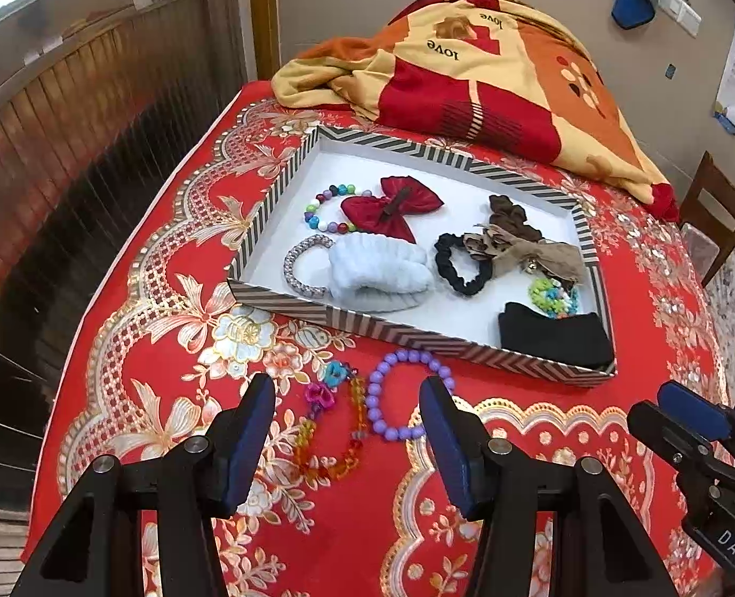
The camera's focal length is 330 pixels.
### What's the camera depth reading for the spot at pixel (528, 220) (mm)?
Around 348 millimetres

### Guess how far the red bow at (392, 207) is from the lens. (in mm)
Around 293 millimetres

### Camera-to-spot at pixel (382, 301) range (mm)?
Around 249 millimetres

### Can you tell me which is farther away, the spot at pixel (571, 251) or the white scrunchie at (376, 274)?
The spot at pixel (571, 251)

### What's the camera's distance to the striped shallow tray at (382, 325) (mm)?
Around 224 millimetres

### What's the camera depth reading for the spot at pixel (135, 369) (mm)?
Around 214 millimetres

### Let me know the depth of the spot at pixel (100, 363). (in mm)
Around 210 millimetres

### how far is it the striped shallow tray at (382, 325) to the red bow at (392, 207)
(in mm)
Around 124 millimetres

